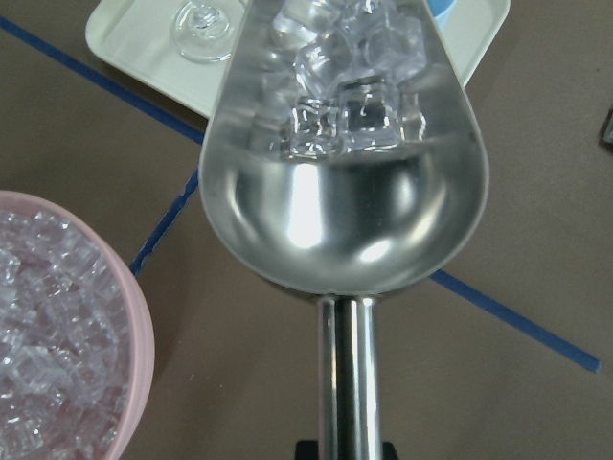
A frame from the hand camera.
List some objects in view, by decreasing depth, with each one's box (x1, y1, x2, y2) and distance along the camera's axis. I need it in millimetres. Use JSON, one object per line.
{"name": "white tray", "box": [85, 0, 511, 117], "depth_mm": 386}
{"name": "clear wine glass", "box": [172, 0, 245, 62], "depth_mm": 379}
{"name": "clear ice cube", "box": [0, 247, 21, 285], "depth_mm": 280}
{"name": "clear ice cube", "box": [0, 327, 24, 373], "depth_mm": 278}
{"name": "clear ice cube", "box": [10, 346, 64, 394], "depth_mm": 276}
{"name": "clear ice cube", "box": [0, 371, 16, 403], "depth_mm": 274}
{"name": "clear ice cube", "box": [0, 419, 43, 460], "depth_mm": 271}
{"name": "clear ice cube", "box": [55, 236, 102, 280], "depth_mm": 268}
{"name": "pink bowl", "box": [0, 191, 154, 460], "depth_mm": 239}

